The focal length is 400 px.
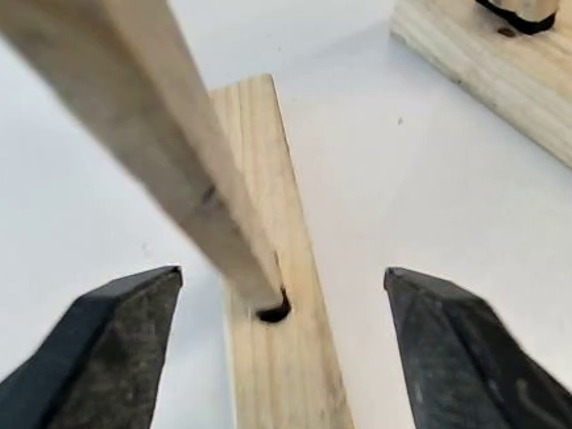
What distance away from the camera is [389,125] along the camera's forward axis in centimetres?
20.3

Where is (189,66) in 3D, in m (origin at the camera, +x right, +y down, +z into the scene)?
(-0.016, -0.025, 0.068)

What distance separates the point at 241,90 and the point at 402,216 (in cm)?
9.5

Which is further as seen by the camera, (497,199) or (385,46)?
(385,46)

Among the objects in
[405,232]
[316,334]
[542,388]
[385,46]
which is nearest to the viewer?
[542,388]

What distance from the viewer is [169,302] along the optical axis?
8.6 cm

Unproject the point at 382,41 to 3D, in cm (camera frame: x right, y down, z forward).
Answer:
(5.5, -9.8, 23.7)

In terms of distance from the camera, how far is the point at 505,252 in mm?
164

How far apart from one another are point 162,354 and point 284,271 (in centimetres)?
5.9

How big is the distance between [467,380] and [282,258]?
0.084 m

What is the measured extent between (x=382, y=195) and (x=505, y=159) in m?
0.059

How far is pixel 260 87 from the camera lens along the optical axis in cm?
19.3

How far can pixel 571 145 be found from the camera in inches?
6.84

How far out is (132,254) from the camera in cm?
17.1

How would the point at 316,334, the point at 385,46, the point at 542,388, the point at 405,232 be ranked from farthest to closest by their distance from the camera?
the point at 385,46 → the point at 405,232 → the point at 316,334 → the point at 542,388

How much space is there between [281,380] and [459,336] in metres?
0.066

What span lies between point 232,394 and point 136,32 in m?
0.099

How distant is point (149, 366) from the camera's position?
7.7 centimetres

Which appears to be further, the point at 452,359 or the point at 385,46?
the point at 385,46

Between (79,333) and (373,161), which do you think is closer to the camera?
(79,333)

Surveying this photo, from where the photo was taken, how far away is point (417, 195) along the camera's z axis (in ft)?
0.591

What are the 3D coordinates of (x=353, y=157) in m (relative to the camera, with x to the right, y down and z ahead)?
(0.032, -0.027, 0.194)

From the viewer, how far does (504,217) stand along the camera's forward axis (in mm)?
172
